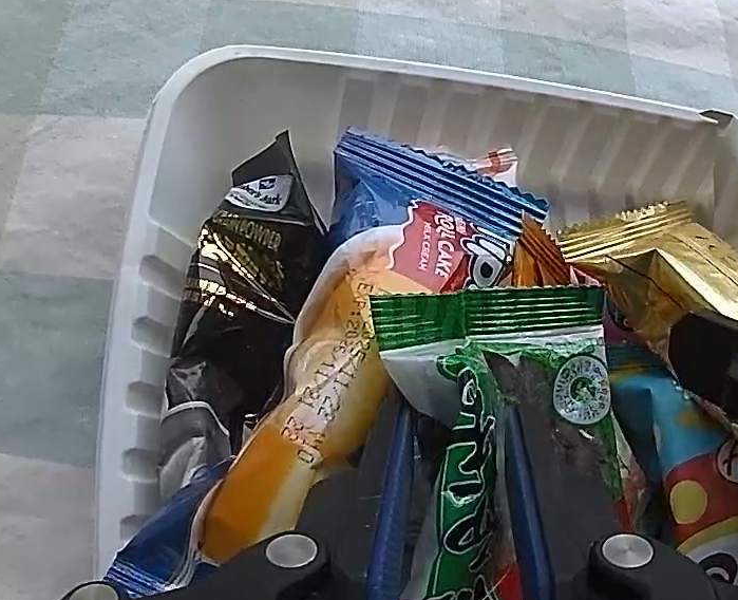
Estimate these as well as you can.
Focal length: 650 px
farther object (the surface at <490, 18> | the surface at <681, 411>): the surface at <490, 18>
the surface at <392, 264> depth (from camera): 5.6 inches
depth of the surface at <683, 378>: 5.5 inches
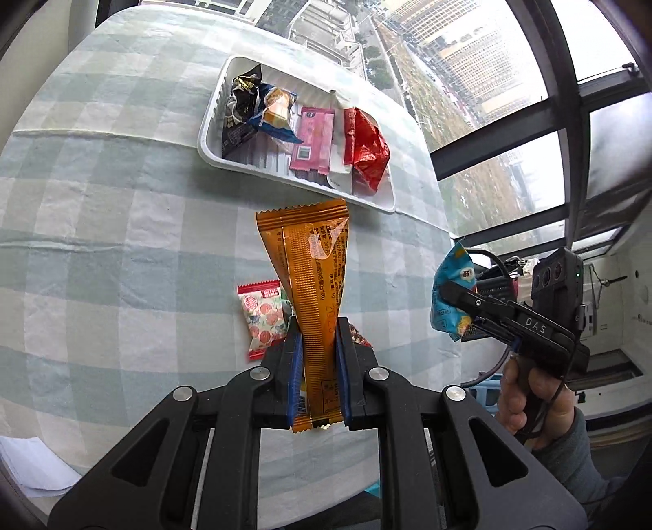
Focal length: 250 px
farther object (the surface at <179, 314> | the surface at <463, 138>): the surface at <463, 138>
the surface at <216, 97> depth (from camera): 8.4 inches
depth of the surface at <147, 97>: 7.6 inches
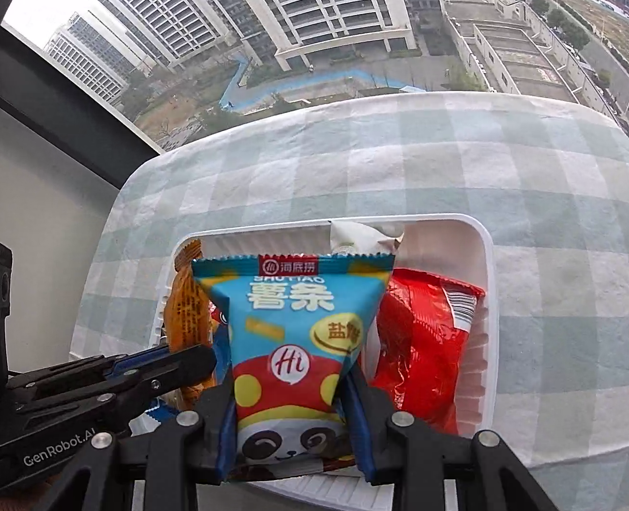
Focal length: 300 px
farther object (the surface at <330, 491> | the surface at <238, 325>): the surface at <330, 491>
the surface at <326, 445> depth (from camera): 3.3 inches
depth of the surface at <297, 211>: 11.0 inches
